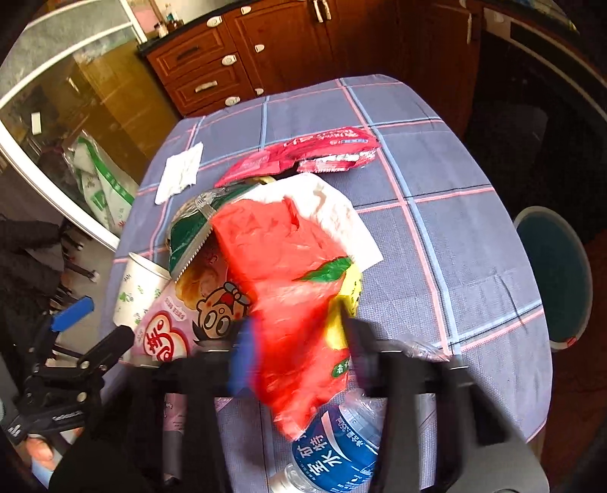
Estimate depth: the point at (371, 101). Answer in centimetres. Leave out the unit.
33.2
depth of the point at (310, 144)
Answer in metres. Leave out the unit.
0.254
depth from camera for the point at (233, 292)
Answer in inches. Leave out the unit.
6.4
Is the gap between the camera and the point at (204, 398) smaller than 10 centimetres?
yes
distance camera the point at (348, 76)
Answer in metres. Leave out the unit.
0.931
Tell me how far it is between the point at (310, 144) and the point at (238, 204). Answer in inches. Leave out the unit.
5.2
